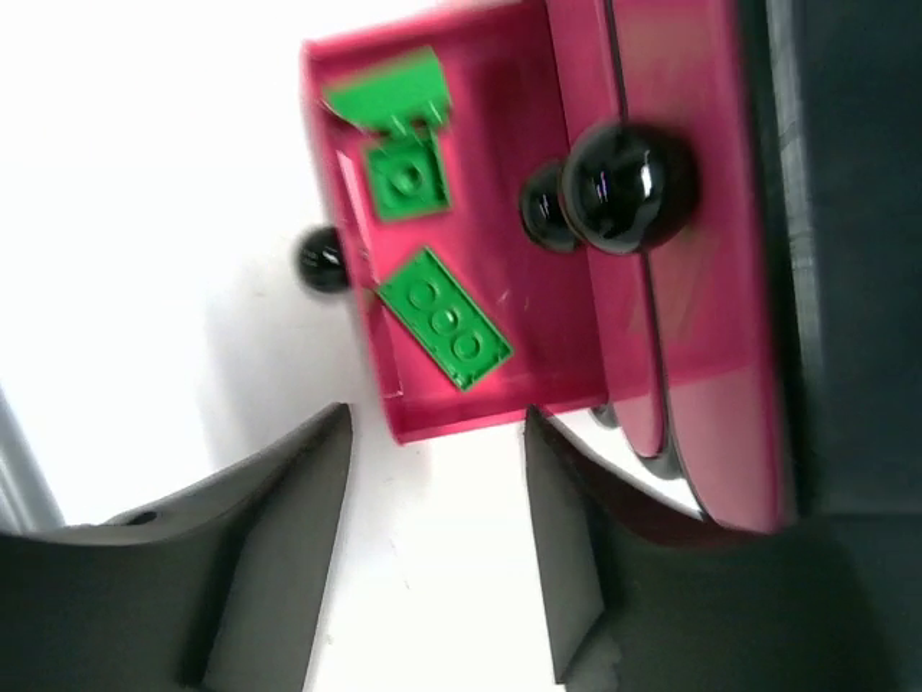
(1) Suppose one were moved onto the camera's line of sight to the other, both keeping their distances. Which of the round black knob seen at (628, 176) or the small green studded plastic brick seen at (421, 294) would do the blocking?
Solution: the round black knob
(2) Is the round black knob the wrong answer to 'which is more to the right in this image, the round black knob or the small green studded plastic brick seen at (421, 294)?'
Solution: no
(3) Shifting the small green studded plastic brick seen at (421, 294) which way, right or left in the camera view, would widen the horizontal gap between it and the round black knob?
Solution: left
